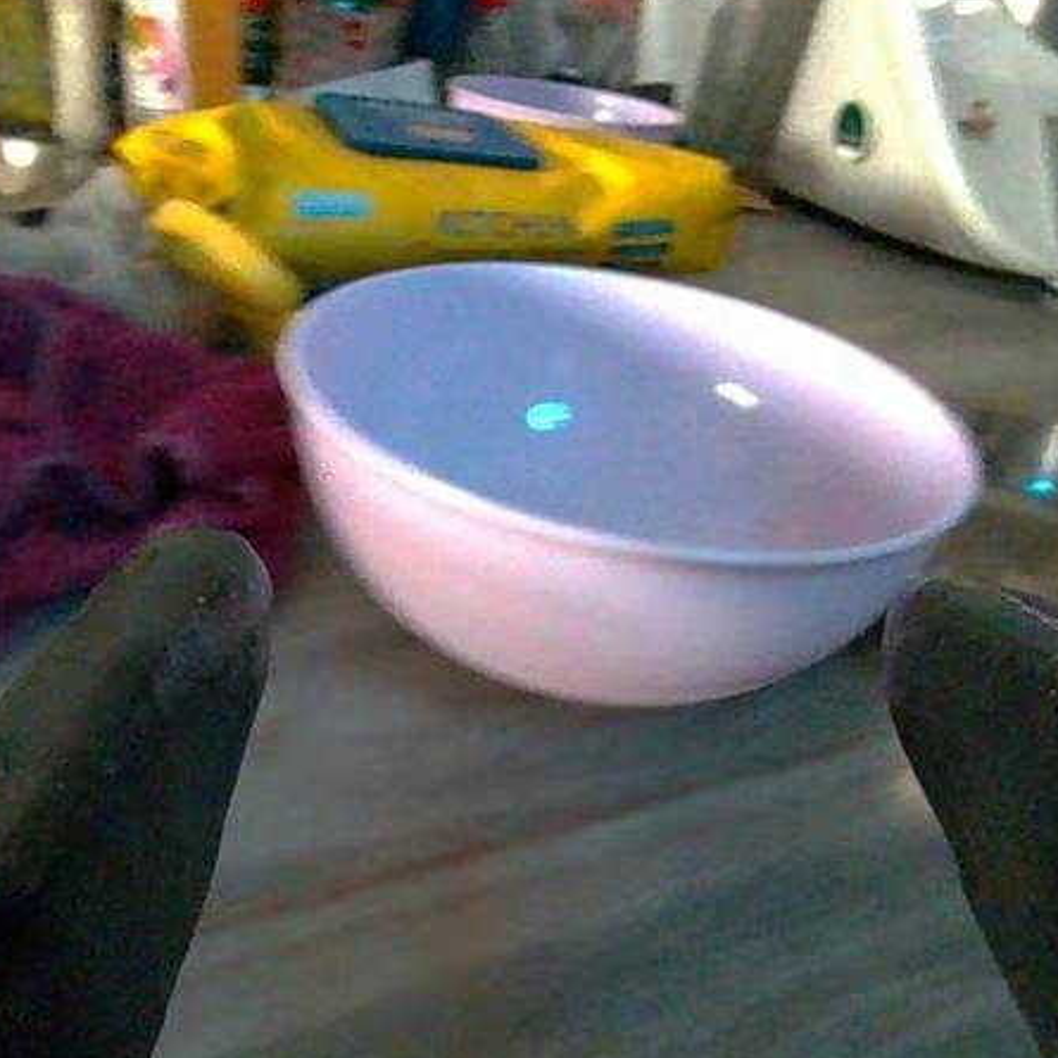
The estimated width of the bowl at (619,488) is 11.5 cm.
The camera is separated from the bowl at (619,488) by 25.3 cm.
